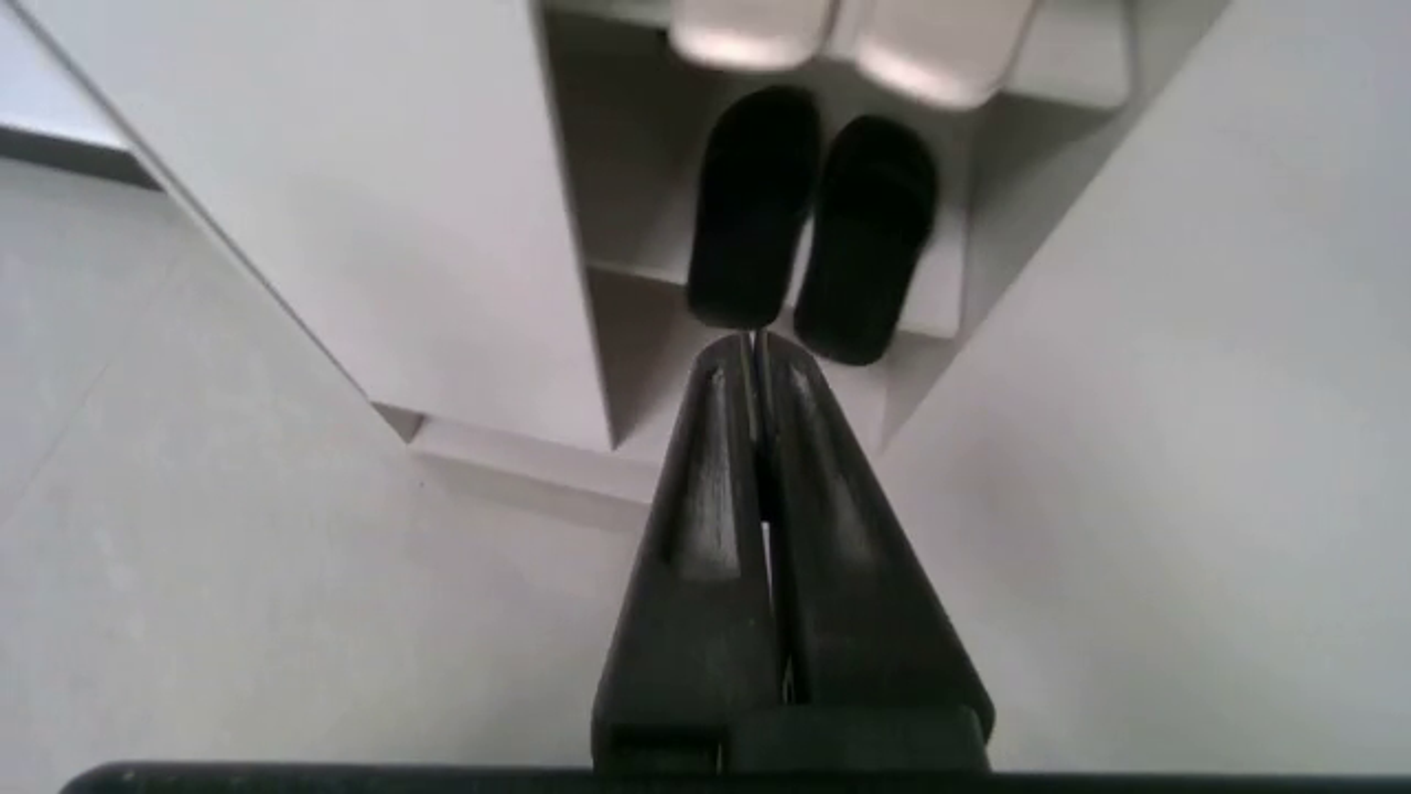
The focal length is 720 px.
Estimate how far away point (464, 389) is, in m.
0.730
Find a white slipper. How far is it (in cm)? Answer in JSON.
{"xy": [933, 45], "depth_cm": 34.2}
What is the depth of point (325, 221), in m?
0.527
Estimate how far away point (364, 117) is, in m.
0.424
